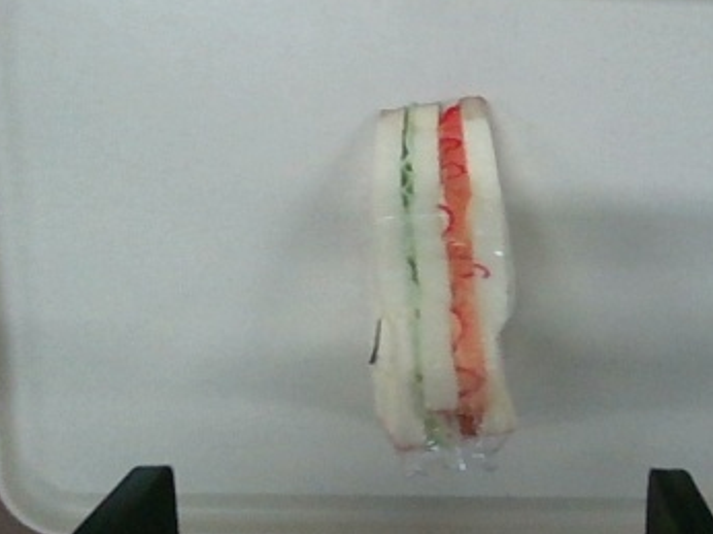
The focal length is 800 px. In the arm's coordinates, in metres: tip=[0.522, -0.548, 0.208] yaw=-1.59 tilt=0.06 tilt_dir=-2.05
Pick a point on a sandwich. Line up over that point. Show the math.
Sandwich: at (442, 291)
Where the gripper would land: (423, 284)
Gap right in the image ≈ 0.007 m
Gap up in the image ≈ -0.003 m
Image right, in the arm's axes = (cos(yaw), sin(yaw)) = (cos(-1.59), sin(-1.59)) = (-0.019, -1.000)
Image up, in the arm's axes = (-sin(yaw), cos(yaw)) = (1.000, -0.019)
Move = gap right × image right + gap up × image up = 0.007 × (-0.019, -1.000) + (-0.003) × (1.000, -0.019) = (-0.003, -0.007) m
Goal = tip + move = (0.522, -0.548) + (-0.003, -0.007) = (0.519, -0.555) m
Distance to move = √((-0.003)² + (-0.007)²) = 0.008 m
Lined up already (within 0.02 m)? 0.008 < 0.02, so yes
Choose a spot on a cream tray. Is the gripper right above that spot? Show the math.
Cream tray: at (122, 236)
Where the gripper would land: (423, 284)
Gap right in the image ≈ -0.133 m
Gap up in the image ≈ 0.011 m
Image right, in the arm's axes = (cos(yaw), sin(yaw)) = (cos(-1.59), sin(-1.59)) = (-0.019, -1.000)
Image up, in the arm's axes = (-sin(yaw), cos(yaw)) = (1.000, -0.019)
Move = gap right × image right + gap up × image up = -0.133 × (-0.019, -1.000) + 0.011 × (1.000, -0.019) = (0.014, 0.133) m
Goal = tip + move = (0.522, -0.548) + (0.014, 0.133) = (0.536, -0.415) m
Distance to move = √(0.014² + 0.133²) = 0.134 m
Lined up (within 0.02 m)? 0.134 ≥ 0.02, so no
